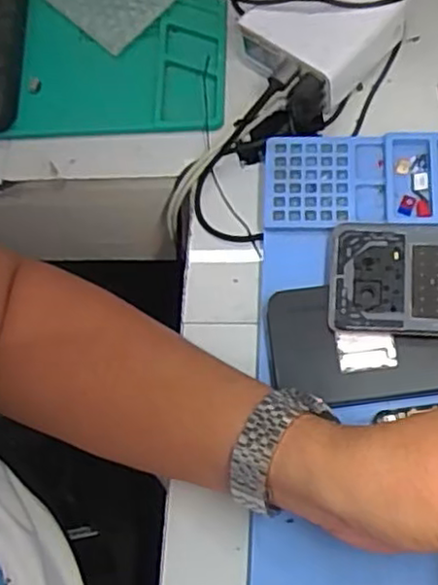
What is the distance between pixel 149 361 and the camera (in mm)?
373

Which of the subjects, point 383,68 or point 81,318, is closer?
point 81,318

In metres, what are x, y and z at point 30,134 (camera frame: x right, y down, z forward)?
(-0.135, -0.112, 0.534)

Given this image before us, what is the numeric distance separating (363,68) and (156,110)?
0.154 meters

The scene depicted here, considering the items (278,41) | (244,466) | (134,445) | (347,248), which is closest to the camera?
(244,466)

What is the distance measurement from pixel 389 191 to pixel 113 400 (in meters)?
0.229

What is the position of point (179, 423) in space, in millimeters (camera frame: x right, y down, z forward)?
(-20, 70, 353)

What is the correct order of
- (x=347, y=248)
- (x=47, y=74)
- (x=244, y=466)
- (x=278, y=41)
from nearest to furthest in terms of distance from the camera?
(x=244, y=466) → (x=347, y=248) → (x=278, y=41) → (x=47, y=74)

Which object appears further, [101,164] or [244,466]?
[101,164]

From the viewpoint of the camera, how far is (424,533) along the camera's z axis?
271 mm

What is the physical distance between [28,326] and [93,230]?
0.188 m

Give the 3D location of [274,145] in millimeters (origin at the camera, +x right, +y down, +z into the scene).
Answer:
(40, -99, 474)

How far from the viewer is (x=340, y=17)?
19.24 inches

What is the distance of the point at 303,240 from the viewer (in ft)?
1.468

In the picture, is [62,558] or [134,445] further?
[62,558]

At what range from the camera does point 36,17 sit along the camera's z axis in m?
0.584

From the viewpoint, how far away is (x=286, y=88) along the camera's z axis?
482mm

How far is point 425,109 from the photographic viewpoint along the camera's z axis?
1.631ft

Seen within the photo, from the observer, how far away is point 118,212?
1.764 ft

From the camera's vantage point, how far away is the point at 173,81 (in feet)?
1.757

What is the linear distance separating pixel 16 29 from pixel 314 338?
0.353 metres

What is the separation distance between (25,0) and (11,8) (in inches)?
0.65

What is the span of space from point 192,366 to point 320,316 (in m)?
0.091
